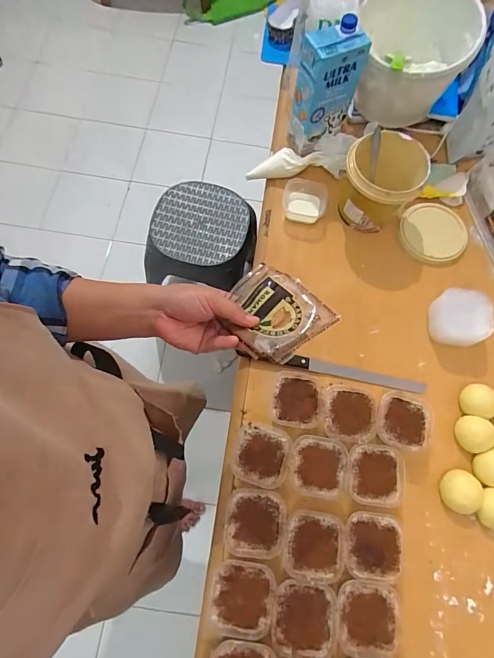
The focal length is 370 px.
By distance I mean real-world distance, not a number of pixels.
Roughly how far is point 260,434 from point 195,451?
2.478ft

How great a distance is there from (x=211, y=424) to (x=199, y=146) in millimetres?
1223

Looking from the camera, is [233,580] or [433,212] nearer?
[233,580]

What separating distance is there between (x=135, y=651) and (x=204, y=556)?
0.937 ft

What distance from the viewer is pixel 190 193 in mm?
1051

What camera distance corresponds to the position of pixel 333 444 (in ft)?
1.724

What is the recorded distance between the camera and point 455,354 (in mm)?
622

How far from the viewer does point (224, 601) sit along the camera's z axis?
0.456 metres

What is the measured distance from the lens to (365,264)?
0.678 m

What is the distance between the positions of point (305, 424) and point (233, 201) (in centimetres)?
73.4

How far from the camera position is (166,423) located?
1.564 ft

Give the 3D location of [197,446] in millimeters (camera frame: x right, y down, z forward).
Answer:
(-165, 389, 1221)

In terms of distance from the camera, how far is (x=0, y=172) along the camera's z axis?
1.642 metres

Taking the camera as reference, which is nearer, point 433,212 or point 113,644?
point 433,212

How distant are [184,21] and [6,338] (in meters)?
2.356

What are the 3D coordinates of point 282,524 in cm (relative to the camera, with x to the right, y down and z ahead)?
(4.7, 26.0, 49.0)

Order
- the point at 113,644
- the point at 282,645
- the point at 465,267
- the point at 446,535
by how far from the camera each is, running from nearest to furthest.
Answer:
the point at 282,645 → the point at 446,535 → the point at 465,267 → the point at 113,644

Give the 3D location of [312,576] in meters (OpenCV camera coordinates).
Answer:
(0.083, 0.316, 0.470)

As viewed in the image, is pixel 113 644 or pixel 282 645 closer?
pixel 282 645

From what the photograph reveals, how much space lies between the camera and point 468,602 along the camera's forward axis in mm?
501

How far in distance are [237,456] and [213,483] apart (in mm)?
768

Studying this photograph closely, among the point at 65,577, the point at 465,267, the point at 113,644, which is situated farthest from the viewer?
the point at 113,644

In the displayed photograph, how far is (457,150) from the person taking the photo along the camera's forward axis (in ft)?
2.391
